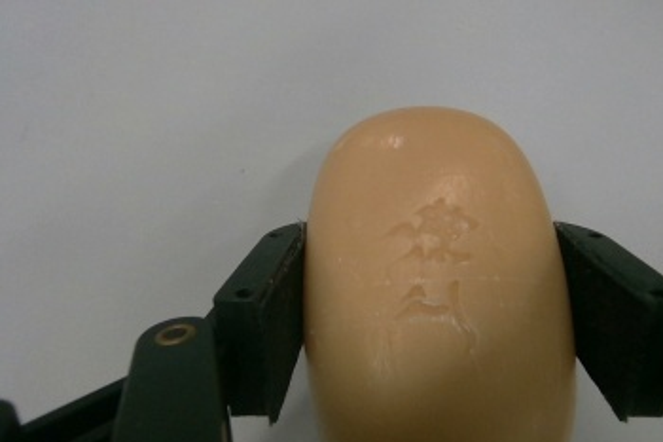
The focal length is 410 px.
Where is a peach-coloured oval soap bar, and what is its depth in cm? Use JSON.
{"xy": [440, 336], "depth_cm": 7.2}
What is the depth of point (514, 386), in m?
0.072
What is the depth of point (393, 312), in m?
0.074
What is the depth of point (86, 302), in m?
0.121
